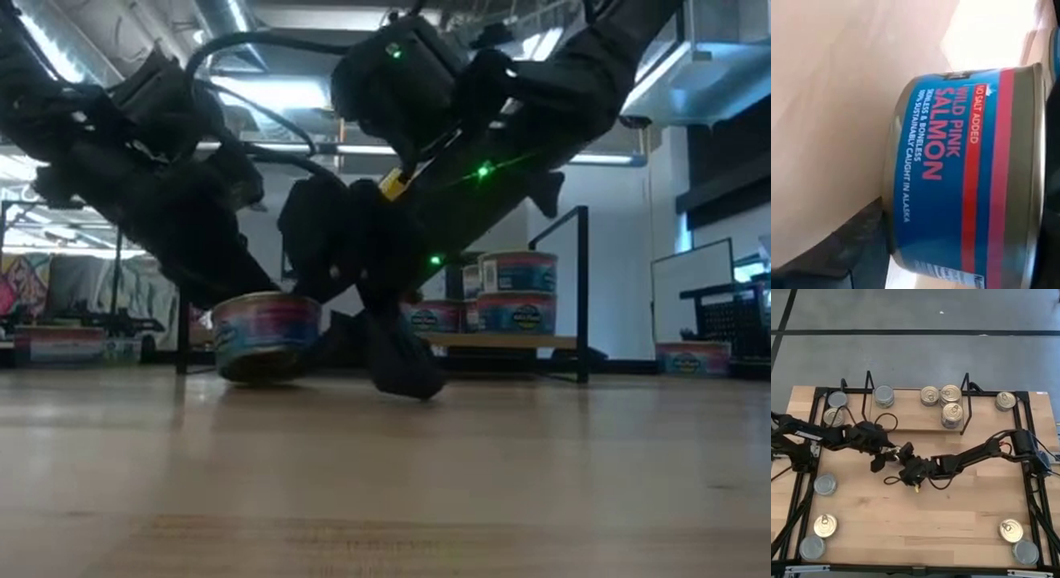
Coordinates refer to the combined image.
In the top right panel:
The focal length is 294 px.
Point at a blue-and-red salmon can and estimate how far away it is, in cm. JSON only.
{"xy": [962, 171], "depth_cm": 7.7}
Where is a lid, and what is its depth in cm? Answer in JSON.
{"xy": [1036, 180], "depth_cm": 7.2}
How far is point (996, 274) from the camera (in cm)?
8.0
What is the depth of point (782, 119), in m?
0.076
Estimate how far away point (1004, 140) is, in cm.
7.5
